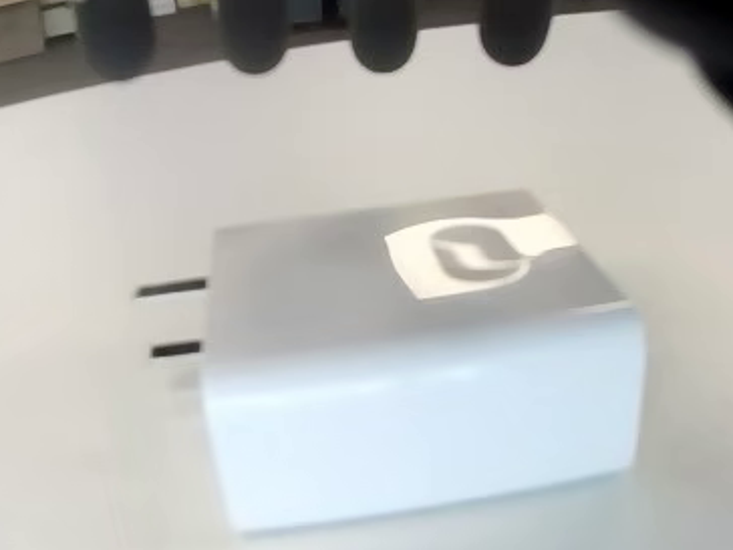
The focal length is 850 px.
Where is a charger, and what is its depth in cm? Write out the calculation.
Pixel: (421, 361)
Opposite edges: (202, 385), (641, 326)
Size in pixels = √((641 - 202)² + (385 - 326)²) = 443 px
Actual size ≈ 6.4 cm
Depth = focal length × actual size / size in pixels = 850 × 6.4 / 443 = 12.3 cm
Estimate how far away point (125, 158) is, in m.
0.317
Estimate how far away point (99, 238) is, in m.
0.247
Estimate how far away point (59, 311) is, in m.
0.205
